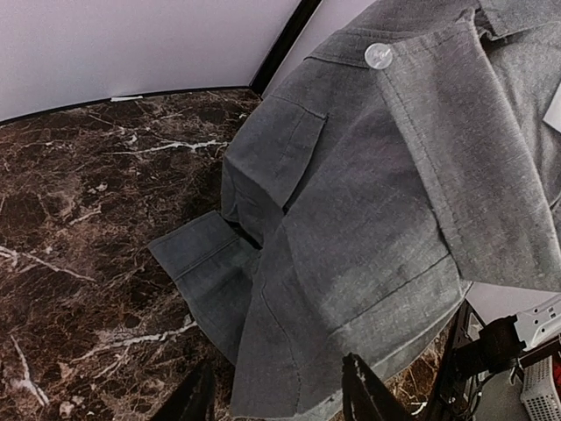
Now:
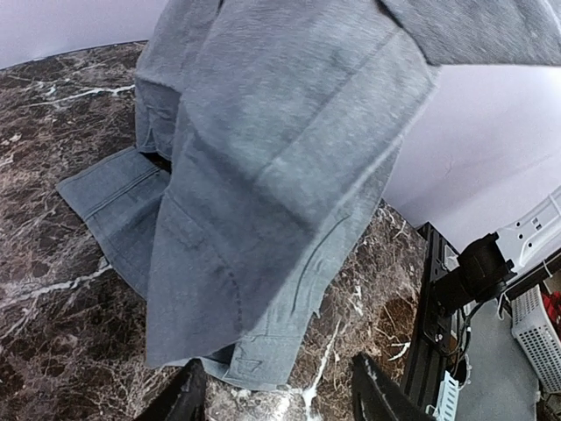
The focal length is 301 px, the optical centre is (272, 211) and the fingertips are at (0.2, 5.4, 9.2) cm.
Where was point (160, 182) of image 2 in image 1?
[239, 250]
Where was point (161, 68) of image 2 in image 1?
[255, 166]
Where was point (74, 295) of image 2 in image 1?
[162, 346]
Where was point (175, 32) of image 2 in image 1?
[272, 140]
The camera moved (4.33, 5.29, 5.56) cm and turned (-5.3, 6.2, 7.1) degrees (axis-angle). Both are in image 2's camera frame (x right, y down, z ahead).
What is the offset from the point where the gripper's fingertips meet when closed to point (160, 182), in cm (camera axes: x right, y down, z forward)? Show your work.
Same point in image 1: (239, 250)
Lens distortion: too large to triangulate
Depth ≈ 31.4 cm
Right of the camera ≈ -12.3 cm
Down from the camera ≈ -3.1 cm
Offset = (right, down, depth) - fingertips = (-12.3, -3.1, 31.4) - (0.2, 5.4, 9.2) = (-12.5, -8.5, 22.2) cm
Would the fingertips close on that exact spot? no
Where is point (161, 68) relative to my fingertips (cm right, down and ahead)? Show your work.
Same point in image 1: (255, 166)
Lens distortion: too large to triangulate
Depth ≈ 21.8 cm
Right of the camera ≈ -9.2 cm
Down from the camera ≈ -11.8 cm
Offset = (right, down, depth) - fingertips = (-9.2, -11.8, 21.8) - (0.2, 5.4, 9.2) = (-9.4, -17.2, 12.6) cm
Would the fingertips close on that exact spot? no
